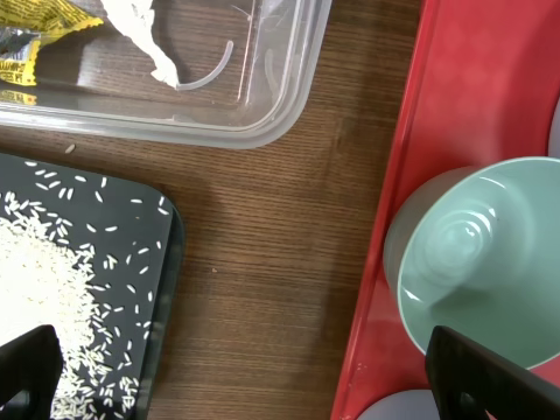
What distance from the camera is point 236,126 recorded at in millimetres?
114

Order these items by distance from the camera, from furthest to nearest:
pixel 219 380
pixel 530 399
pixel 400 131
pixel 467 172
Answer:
pixel 219 380 → pixel 400 131 → pixel 467 172 → pixel 530 399

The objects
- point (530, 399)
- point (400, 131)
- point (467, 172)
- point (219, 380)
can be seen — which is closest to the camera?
point (530, 399)

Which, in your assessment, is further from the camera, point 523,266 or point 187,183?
point 523,266

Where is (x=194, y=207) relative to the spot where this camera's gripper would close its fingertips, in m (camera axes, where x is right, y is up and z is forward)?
(-0.040, 0.036, 0.121)

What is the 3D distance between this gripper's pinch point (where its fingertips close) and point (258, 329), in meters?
0.153

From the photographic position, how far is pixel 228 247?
0.225 meters

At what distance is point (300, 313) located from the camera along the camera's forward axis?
9.61 inches

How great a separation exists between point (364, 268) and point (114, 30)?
195 mm

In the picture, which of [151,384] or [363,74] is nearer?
[363,74]

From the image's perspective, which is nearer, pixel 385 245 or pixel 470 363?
pixel 470 363

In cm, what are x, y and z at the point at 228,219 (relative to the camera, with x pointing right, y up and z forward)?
(-3.1, -0.6, 22.1)

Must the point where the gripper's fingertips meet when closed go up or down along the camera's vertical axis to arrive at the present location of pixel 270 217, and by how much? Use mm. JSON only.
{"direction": "up", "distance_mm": 30}

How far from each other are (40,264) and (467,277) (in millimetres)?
259

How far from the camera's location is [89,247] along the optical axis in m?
0.207

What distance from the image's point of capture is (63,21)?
168mm

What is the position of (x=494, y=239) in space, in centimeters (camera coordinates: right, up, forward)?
(13.1, -1.8, 24.5)

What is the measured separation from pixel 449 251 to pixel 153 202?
182 mm

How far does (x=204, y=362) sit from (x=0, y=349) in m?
0.183

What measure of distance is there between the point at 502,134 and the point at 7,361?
0.258 meters

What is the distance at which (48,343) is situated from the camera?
0.281 feet

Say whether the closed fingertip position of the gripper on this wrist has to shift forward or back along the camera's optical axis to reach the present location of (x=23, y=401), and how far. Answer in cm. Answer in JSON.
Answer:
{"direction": "back", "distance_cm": 1.7}

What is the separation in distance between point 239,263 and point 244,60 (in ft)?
0.378

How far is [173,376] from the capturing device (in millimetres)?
241

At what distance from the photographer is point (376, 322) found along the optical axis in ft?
0.829

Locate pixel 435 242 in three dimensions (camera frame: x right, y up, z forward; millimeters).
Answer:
(95, -20, 240)

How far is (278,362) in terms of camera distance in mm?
250
